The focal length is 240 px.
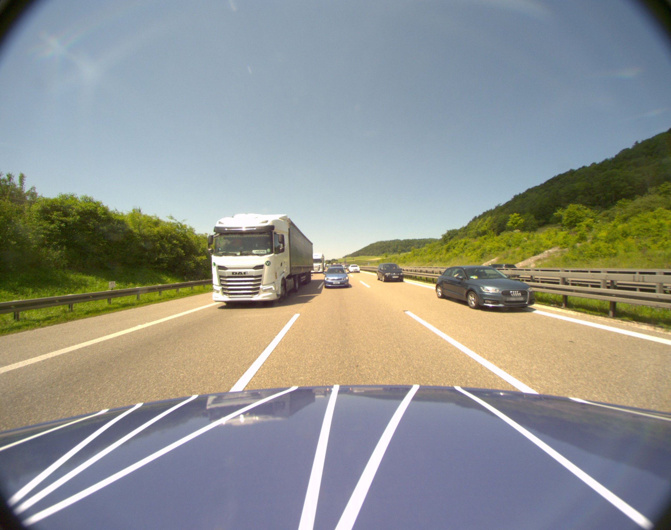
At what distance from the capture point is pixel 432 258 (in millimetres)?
77348

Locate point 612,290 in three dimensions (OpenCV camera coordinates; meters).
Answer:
(7.42, 0.62, 6.33)

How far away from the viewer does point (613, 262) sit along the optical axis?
25573mm

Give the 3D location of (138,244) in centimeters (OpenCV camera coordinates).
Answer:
(-1341, -157, 1591)

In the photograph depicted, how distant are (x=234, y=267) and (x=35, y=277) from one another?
9494mm

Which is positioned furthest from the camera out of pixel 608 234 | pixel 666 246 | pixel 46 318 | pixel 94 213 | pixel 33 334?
pixel 608 234

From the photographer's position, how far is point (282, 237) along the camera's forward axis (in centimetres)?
1042

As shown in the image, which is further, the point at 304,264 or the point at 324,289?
the point at 304,264

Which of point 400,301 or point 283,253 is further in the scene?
point 400,301

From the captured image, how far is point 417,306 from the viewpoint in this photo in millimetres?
9023

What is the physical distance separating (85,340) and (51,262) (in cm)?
948

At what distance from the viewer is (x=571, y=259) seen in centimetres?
3066

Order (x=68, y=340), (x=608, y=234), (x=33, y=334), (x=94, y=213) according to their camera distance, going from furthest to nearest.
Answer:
(x=608, y=234), (x=94, y=213), (x=33, y=334), (x=68, y=340)

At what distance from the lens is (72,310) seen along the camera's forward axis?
8.09m

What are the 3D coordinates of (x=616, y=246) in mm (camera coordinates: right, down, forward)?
(32598, -2506, 27498)

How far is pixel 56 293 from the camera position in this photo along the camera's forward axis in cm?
1000

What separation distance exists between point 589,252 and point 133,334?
43.5 metres

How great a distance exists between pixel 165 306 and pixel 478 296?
12.7 m

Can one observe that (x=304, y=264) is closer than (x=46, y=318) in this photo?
No

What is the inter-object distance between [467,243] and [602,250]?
1538 inches

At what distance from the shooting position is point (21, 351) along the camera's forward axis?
200 inches

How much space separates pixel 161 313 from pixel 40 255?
7.64 metres

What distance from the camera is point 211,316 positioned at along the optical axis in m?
8.16
